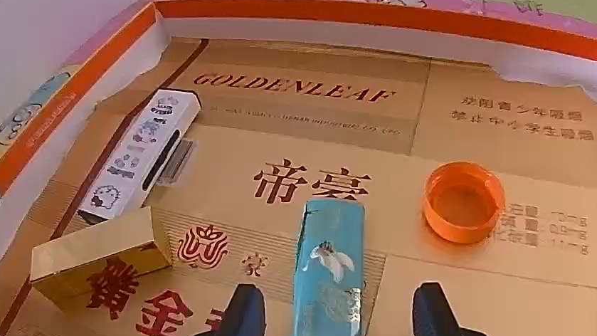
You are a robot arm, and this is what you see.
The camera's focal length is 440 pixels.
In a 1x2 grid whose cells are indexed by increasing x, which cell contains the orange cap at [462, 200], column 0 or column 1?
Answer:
column 1
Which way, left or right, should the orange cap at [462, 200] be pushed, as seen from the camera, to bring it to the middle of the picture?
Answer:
left
